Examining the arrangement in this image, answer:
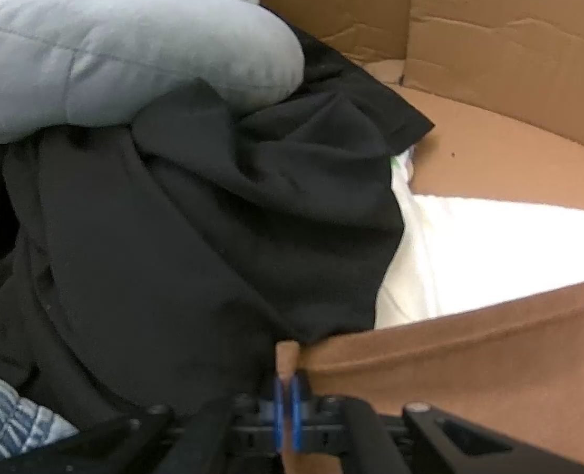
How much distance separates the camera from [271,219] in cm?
14.8

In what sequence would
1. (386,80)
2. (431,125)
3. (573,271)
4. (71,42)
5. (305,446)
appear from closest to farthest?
1. (305,446)
2. (71,42)
3. (573,271)
4. (431,125)
5. (386,80)

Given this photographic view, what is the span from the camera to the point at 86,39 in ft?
0.422

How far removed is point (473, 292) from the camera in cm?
19.9

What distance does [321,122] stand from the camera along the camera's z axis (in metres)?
0.160

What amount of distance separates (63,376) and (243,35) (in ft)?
0.551

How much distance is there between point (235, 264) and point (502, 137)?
299 millimetres

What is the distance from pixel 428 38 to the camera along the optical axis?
315 millimetres

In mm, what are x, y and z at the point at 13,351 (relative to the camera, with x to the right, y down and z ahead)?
(-119, 45, 131)

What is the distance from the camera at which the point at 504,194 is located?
0.275 metres

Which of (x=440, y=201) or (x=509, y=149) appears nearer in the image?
(x=440, y=201)

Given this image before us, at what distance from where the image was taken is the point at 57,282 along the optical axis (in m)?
0.135

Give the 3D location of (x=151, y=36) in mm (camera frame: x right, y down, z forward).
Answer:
(-56, -85, 140)

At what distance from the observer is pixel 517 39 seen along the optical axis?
275mm

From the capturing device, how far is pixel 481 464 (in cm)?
6.0

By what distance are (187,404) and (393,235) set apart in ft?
0.379

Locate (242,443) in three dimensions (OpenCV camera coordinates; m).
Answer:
(-0.013, 0.053, 0.091)

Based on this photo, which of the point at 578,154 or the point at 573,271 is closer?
the point at 573,271

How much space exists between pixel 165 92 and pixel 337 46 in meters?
0.260

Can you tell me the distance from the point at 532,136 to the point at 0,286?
1.389ft

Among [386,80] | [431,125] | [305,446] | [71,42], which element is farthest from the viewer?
[386,80]

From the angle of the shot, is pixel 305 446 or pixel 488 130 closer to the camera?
pixel 305 446

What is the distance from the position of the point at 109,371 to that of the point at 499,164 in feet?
1.043
